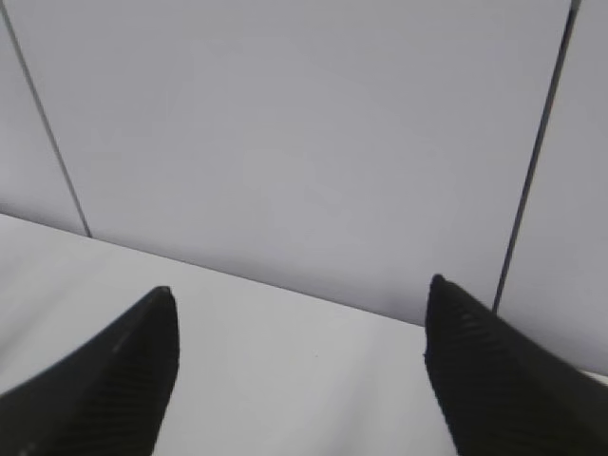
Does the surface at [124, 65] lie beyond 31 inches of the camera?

No

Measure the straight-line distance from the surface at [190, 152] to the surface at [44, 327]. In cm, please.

19.5

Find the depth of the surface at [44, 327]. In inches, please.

15.8

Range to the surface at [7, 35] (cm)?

40.4

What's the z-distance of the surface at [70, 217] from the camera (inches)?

21.0

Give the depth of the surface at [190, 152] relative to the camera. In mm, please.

399

